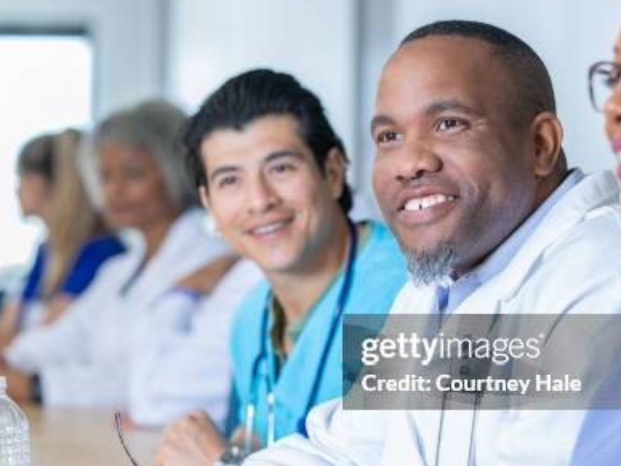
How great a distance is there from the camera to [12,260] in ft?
40.1

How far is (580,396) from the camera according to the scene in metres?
1.69

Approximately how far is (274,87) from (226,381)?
0.83 meters

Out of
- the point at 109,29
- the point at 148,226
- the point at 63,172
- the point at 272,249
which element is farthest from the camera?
the point at 109,29

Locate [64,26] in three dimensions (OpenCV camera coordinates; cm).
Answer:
(-187, -157, 1226)

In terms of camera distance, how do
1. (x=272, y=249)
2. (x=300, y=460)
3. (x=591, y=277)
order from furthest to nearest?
(x=272, y=249) → (x=300, y=460) → (x=591, y=277)

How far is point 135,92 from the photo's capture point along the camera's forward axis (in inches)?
490

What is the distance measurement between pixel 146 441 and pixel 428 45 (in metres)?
1.38

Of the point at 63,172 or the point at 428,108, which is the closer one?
the point at 428,108

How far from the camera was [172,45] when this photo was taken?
1247 cm

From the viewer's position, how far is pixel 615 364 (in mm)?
1590

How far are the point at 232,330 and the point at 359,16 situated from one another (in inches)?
229

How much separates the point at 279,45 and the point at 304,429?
7.47m

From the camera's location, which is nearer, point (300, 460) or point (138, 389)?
point (300, 460)

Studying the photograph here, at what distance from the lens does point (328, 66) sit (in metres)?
8.93

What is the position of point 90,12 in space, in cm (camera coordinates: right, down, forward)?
(-168, -169, 1235)

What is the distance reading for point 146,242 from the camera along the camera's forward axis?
13.5 feet

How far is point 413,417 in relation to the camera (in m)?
1.93

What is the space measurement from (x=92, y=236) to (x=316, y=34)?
14.6ft

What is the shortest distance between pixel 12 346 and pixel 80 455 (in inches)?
62.8

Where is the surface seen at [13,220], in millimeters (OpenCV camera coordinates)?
(-2263, -98, 12267)

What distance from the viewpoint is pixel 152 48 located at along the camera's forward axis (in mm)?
12546

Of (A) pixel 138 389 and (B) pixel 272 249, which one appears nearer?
(B) pixel 272 249
